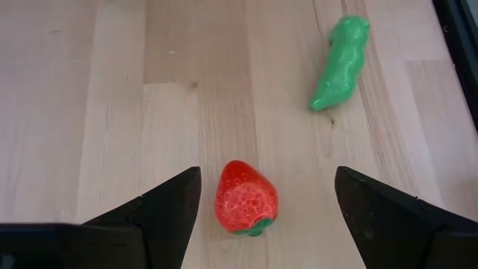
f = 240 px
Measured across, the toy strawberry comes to 1.5 inches.
